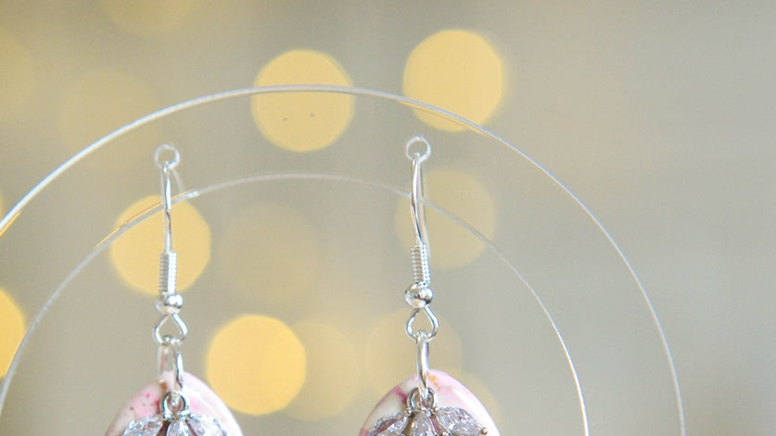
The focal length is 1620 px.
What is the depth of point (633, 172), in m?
0.291
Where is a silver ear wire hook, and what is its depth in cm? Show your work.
Pixel: (420, 268)
Opposite edges: (417, 135), (423, 395)
Size in pixels = √((423 − 417)² + (395 − 135)²) = 260 px
True size ≈ 3.1 cm
Depth = focal length × true size / size in pixels = 1620 × 3.1 / 260 = 19.3 cm
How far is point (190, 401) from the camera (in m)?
0.195
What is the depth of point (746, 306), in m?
0.288
